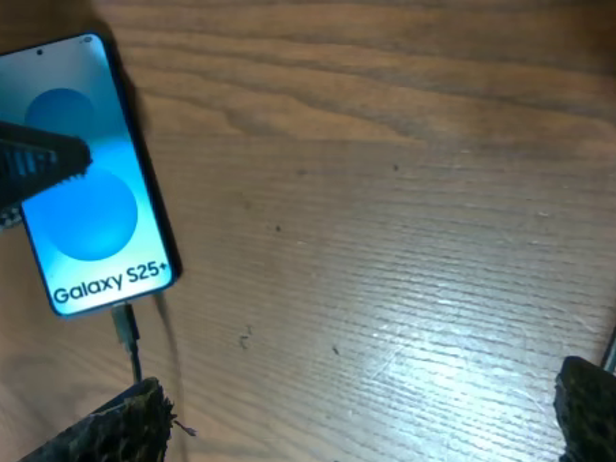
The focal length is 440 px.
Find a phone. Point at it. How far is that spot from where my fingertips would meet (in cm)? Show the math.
Where the fingertips would meet: at (346, 405), depth ≈ 9.5 cm
Phone: at (53, 89), depth ≈ 25.4 cm
Forward = object depth − fingertip depth = 25.4 − 9.5 = 15.9 cm
Right of the fingertips ≈ -17.0 cm
Down from the fingertips ≈ -12.4 cm
Total distance = √(forward² + right² + down²) = √(15.9² + (-17.0)² + (-12.4)²) = 26.4 cm
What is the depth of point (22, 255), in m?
0.341
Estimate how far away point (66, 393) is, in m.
0.346
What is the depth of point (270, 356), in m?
0.245
